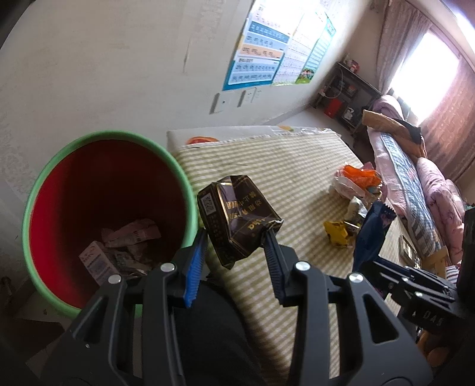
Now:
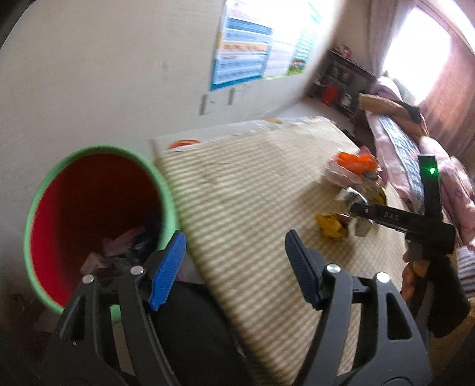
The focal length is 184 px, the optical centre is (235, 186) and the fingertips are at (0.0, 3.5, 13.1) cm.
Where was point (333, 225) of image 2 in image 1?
[341, 233]
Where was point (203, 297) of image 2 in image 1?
[222, 295]
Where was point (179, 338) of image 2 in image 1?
[198, 338]
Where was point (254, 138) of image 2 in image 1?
[269, 143]
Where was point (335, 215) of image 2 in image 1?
[342, 224]
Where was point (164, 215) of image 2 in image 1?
[186, 210]
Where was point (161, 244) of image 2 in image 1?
[187, 240]
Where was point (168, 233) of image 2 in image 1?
[192, 229]
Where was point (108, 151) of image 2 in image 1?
[125, 138]
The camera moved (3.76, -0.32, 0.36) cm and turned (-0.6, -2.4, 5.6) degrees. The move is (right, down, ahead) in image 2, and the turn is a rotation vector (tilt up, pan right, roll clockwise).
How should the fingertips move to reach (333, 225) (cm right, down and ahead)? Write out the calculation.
Same point in image 1: (341, 233)
Lens distortion: too large to triangulate
Depth ≈ 22.2 cm
Right of the camera ≈ 13.3 cm
Down from the camera ≈ 5.4 cm
Offset = (right, down, depth) - fingertips = (13.3, 5.4, 22.2) - (0.0, 3.5, 13.1) = (13.3, 1.9, 9.1) cm
If I closed now, would that point be between the fingertips? no
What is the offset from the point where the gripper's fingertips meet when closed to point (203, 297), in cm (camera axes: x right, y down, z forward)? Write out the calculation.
Same point in image 1: (222, 295)
Lens distortion: too large to triangulate
Depth ≈ 17.0 cm
Right of the camera ≈ -3.5 cm
Down from the camera ≈ 12.0 cm
Offset = (right, down, depth) - fingertips = (-3.5, 12.0, 17.0) - (0.0, 3.5, 13.1) = (-3.5, 8.5, 3.9) cm
If I closed now, would that point be between the fingertips? no
